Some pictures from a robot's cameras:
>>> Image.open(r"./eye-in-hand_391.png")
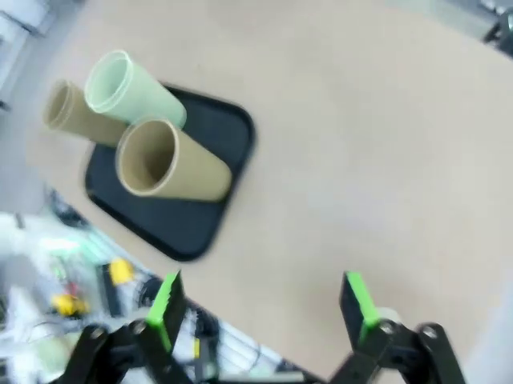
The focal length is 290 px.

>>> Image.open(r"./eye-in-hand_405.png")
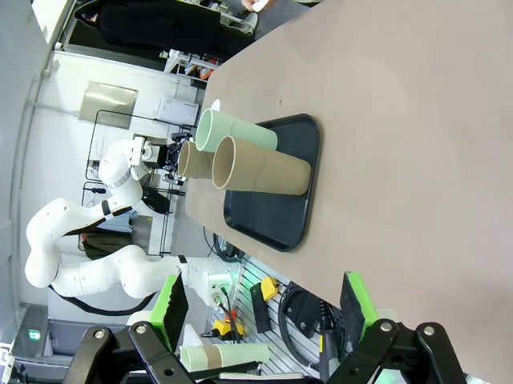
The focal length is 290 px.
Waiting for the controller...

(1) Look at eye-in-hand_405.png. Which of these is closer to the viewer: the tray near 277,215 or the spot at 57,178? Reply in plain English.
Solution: The nearer to the camera, of the tray near 277,215 and the spot at 57,178, is the tray near 277,215.
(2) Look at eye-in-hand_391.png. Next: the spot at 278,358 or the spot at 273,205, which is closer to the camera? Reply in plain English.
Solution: Measured from the camera, the closer of the spot at 278,358 and the spot at 273,205 is the spot at 273,205.
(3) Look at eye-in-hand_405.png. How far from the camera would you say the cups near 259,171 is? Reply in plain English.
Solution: The z-distance from the camera to the cups near 259,171 is 44.3 cm.
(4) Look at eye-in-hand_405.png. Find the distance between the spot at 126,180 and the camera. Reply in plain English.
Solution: The distance between the lens and the spot at 126,180 is 79.1 cm.
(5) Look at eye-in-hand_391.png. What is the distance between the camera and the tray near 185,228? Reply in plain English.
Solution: The tray near 185,228 lies at roughly 45.7 cm from the camera.
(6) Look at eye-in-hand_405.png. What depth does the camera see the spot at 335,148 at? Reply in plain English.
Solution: The distance between the lens and the spot at 335,148 is 46.6 cm.
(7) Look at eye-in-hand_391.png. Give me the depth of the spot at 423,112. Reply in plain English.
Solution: The spot at 423,112 appears at a camera distance of 35.9 cm.
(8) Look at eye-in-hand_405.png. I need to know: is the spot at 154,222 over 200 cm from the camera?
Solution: Yep.
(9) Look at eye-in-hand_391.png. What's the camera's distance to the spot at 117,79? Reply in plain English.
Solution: The estimated depth of the spot at 117,79 from the camera is 37.7 cm.
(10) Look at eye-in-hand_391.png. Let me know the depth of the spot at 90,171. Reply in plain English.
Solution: Measured from the camera, the spot at 90,171 is 54.5 cm away.
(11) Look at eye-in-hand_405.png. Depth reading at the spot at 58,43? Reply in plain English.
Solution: The photo places the spot at 58,43 at a depth of 311.2 cm.
